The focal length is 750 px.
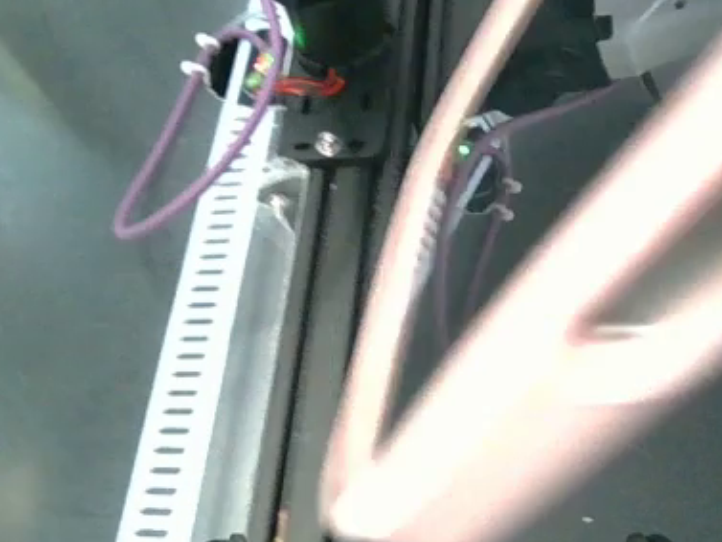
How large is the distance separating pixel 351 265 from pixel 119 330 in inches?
5.69

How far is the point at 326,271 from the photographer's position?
447mm

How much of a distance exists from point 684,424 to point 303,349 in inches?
8.09

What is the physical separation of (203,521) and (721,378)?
27.2cm

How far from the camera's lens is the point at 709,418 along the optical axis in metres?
0.350

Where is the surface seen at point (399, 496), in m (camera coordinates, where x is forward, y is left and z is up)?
(0.063, -0.003, -0.019)

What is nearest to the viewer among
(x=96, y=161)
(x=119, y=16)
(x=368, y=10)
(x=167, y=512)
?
(x=167, y=512)

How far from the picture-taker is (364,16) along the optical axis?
0.474 metres

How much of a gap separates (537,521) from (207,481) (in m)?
0.172

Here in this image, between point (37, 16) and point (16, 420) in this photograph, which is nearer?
point (16, 420)

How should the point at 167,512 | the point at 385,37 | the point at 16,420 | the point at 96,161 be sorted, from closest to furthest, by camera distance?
the point at 167,512 → the point at 16,420 → the point at 385,37 → the point at 96,161

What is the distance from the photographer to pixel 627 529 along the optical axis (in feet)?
1.091

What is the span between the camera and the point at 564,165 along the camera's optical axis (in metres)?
0.447

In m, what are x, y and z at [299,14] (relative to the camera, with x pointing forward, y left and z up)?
(0.463, 0.036, 0.154)

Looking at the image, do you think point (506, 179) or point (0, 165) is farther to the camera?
point (0, 165)

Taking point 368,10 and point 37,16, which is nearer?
point 368,10

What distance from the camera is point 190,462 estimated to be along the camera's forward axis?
1.320 feet

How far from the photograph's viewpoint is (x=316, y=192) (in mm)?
476

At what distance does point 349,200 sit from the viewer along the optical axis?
469 mm

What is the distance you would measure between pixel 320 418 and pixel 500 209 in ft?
0.522

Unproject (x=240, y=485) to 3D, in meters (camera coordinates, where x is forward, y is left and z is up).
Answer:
(0.390, 0.062, -0.112)

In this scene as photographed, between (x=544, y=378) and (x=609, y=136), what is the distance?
0.433 meters

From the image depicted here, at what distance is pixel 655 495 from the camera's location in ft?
1.108
